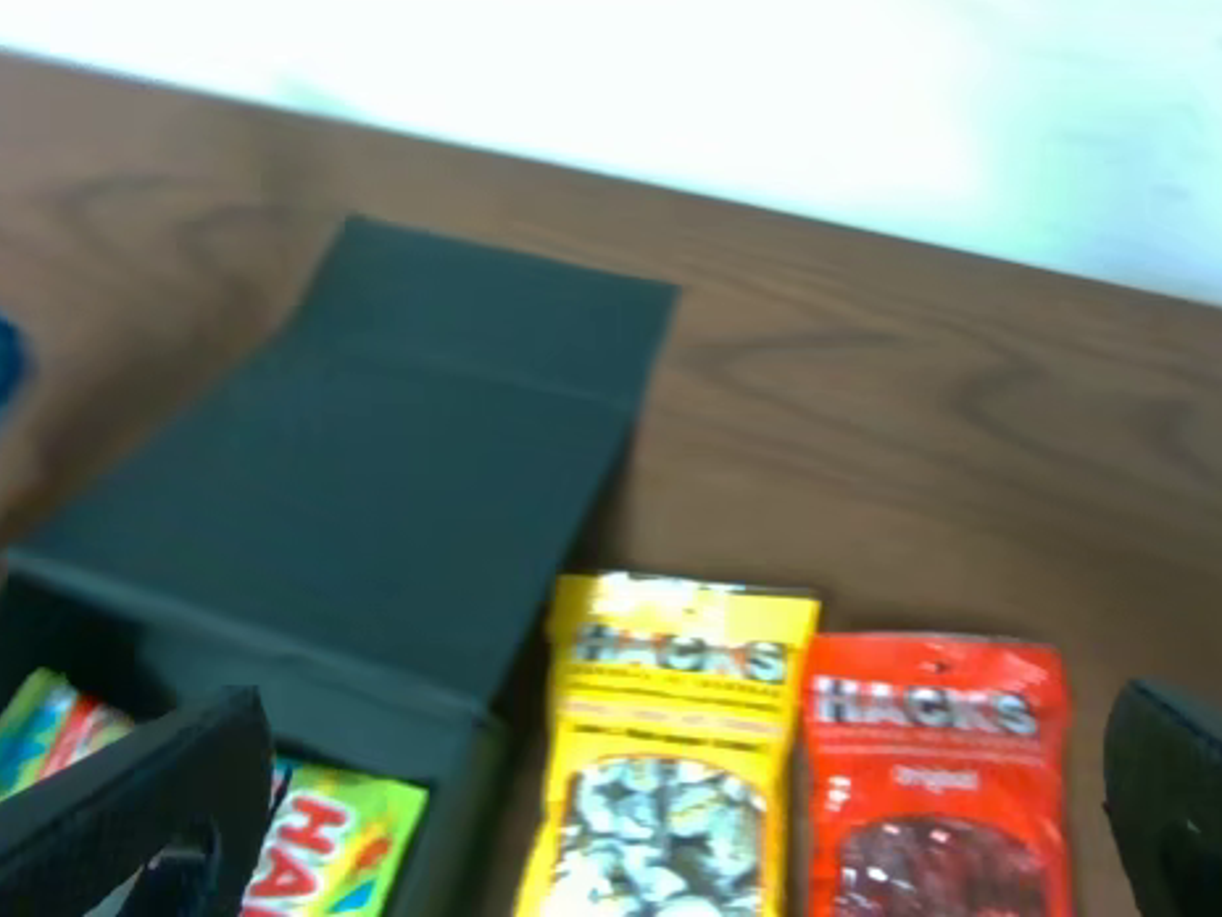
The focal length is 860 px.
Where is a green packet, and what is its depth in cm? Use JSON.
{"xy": [346, 820], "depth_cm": 34.5}
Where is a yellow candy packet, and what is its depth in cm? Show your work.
Pixel: (678, 652)
Opposite edges: (554, 742), (784, 767)
Apparent size = √((784 − 554)² + (767 − 742)²) = 231 px
Physical size ≈ 9.3 cm
Distance from the camera = focal length × physical size ÷ apparent size = 860 × 9.3 ÷ 231 = 34.6 cm
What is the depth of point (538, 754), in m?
0.365
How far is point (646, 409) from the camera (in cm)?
43.6
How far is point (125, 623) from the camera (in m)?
0.382
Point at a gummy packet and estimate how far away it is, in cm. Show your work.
Pixel: (936, 710)
Opposite edges: (809, 776), (1060, 776)
Apparent size = 1060 − 809 = 251 px
Physical size ≈ 9.7 cm
Distance from the camera = focal length × physical size ÷ apparent size = 860 × 9.7 ÷ 251 = 33.2 cm
